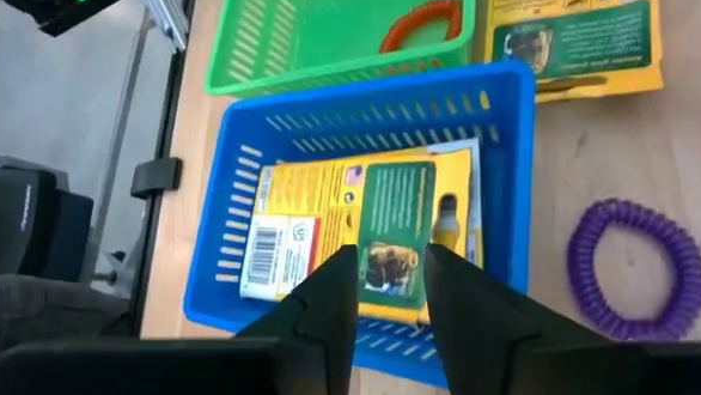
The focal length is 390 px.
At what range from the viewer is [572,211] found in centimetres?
16.5

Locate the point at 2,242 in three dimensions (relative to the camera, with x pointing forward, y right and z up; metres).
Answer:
(0.994, -0.899, -0.116)

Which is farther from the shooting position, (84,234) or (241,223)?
(84,234)

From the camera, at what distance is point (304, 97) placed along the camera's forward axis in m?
0.18

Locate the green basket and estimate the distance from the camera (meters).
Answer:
(249, 48), 0.242 meters

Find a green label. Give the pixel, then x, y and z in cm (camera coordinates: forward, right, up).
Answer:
(367,216), at (17.2, 0.8, -0.8)

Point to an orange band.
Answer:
(421, 19)

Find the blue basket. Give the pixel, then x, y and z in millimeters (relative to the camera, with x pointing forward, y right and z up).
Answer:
(501, 96), at (148, 58, 39)

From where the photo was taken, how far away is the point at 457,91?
0.501ft

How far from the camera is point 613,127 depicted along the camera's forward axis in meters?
0.17

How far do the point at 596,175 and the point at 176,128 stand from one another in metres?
0.30

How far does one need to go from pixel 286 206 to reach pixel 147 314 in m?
0.17

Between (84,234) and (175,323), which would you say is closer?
(175,323)

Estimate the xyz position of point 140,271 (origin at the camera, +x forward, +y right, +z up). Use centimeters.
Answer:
(30.2, -16.4, -5.8)

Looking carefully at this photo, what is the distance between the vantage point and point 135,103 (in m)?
1.92

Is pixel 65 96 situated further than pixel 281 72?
Yes

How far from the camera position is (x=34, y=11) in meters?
0.47

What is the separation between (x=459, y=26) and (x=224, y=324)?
0.614 feet

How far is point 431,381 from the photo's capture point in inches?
5.07

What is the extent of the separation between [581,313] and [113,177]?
2.09 meters

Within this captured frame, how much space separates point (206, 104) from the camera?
0.31m
